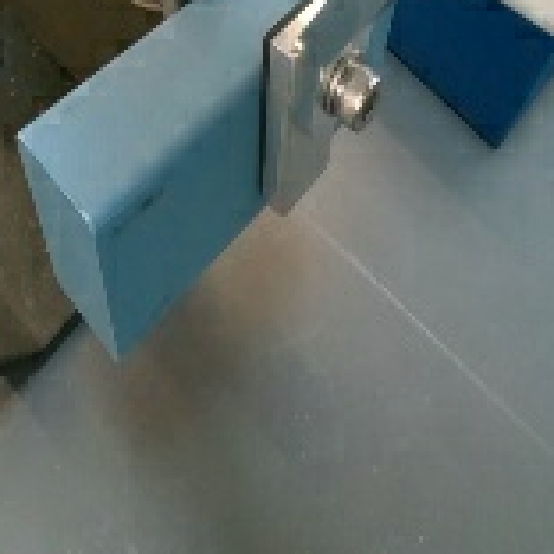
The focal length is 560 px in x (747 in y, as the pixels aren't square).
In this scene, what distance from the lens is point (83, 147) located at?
11.0cm

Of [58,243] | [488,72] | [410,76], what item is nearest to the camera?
[58,243]

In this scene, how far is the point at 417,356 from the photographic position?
0.210 metres

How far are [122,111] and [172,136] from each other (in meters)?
0.013

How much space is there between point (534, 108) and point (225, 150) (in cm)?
19.6

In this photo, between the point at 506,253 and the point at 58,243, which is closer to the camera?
the point at 58,243

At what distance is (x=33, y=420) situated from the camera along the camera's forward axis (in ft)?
0.589

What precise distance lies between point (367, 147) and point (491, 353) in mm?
80

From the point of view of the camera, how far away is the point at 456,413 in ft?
0.670

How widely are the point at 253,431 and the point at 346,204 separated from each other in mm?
82

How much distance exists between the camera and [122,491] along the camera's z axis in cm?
17.6

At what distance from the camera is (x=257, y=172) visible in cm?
14.2

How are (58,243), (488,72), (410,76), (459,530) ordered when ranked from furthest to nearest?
(410,76)
(488,72)
(459,530)
(58,243)

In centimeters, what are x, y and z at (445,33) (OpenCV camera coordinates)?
(7.2, -7.9, 24.2)

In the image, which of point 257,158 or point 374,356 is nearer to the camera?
point 257,158

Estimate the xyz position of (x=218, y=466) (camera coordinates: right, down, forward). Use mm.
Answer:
(-20, 47, 184)

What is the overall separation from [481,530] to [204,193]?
12.9cm

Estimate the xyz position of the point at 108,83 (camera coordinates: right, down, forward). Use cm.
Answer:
(-3.7, -3.2, 11.9)

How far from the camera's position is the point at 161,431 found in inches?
7.30

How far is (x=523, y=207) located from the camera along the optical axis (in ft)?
0.800

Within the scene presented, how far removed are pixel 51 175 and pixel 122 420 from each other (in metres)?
0.093

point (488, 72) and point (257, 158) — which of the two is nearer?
point (257, 158)

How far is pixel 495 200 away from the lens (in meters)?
0.243
